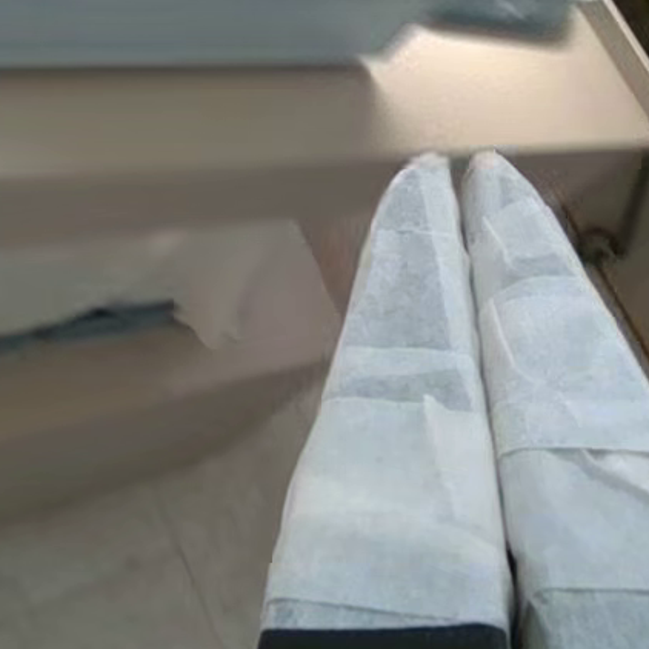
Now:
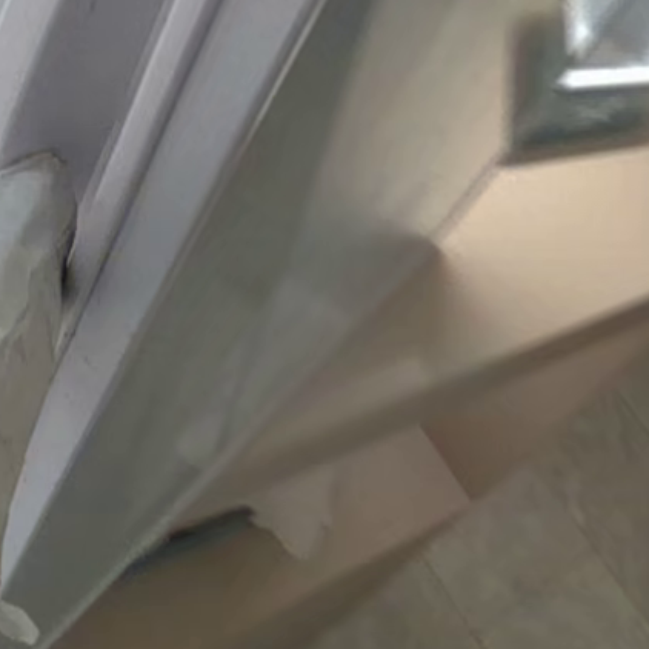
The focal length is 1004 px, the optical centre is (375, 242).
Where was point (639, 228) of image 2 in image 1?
[531, 106]
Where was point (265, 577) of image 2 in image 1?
[173, 366]
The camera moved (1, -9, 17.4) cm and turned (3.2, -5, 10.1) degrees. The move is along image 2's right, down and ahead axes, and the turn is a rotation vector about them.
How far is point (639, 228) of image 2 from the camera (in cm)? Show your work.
Match in image 1: (531, 106)
Lens distortion: small
Without the rotation = (531, 106) rotated by (-3.2, 5, -10.1) degrees = (599, 128)
Disparity in y = 128 - 228 = -100 px
Pixels from centre = 128 - 242 = -114 px
Depth = (focal length * move down - pixels from centre * move ahead) / disparity = (1004 * (-9) - (-114) * 17.4) / (-100) = (-9036 - (-1983.6)) / (-100) = -7052.4 / (-100) = 70.5 cm
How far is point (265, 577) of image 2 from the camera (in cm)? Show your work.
Match in image 1: (173, 366)
Lens distortion: small
Without the rotation = (173, 366) rotated by (-3.2, 5, -10.1) degrees = (291, 447)
Disparity in y = 447 - 577 = -130 px
Pixels from centre = 447 - 242 = 205 px
Depth = (focal length * move down - pixels from centre * move ahead) / disparity = (1004 * (-9) - 205 * 17.4) / (-130) = (-9036 - 3567) / (-130) = -12603 / (-130) = 96.9 cm
